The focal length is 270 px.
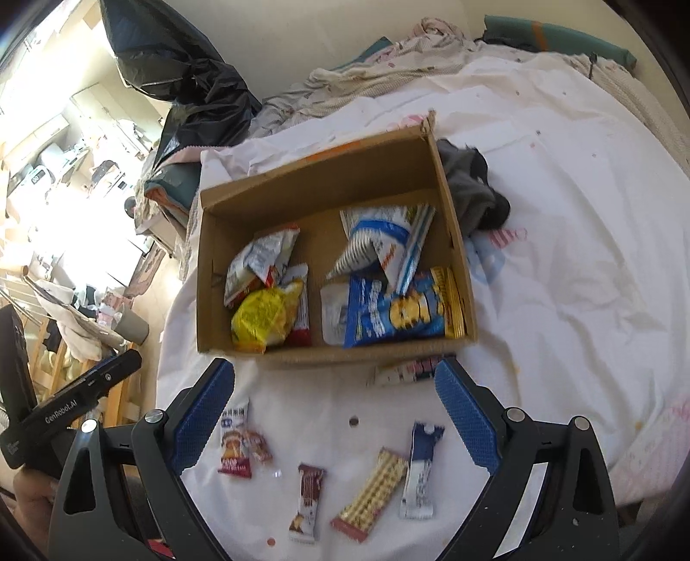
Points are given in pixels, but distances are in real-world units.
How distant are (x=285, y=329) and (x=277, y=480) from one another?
0.577 feet

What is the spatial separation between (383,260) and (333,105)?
0.783m

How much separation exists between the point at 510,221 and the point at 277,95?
127.3 cm

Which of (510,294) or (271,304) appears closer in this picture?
(510,294)

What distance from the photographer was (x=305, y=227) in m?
0.350

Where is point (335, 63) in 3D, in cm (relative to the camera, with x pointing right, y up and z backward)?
(0.6, 134.3, -117.8)

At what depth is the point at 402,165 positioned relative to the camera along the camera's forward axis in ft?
0.813

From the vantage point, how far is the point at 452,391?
0.298 feet

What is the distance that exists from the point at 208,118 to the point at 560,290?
3.223 feet

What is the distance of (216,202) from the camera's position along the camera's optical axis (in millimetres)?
293

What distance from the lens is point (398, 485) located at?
0.610 feet

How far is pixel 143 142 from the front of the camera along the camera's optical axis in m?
2.243

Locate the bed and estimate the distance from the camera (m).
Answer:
(561, 281), 0.210 m

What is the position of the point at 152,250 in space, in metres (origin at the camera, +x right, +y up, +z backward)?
(-1.881, 0.388, -2.277)

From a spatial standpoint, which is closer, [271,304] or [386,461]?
[386,461]

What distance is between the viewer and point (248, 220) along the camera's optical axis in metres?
0.346

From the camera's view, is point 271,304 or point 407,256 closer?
point 407,256

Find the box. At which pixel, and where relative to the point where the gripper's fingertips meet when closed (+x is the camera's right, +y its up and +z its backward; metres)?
(328, 352), offset (-0.006, -0.021, -0.103)

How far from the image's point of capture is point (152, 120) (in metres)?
2.374
